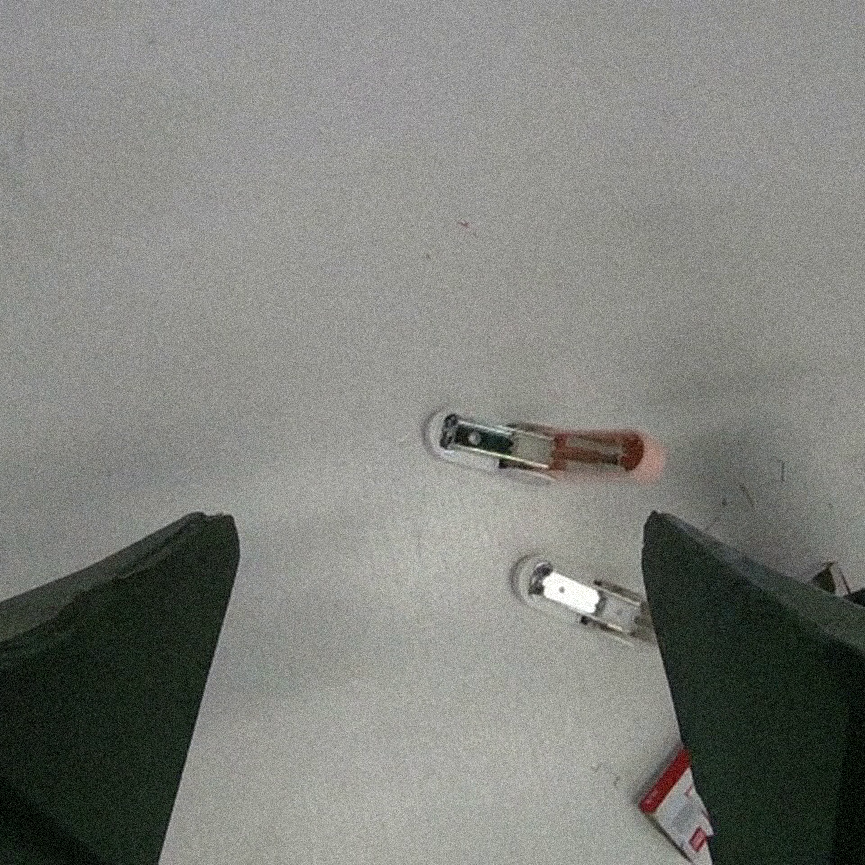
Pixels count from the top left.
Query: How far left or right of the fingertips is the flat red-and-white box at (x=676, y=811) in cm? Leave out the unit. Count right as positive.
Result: 12
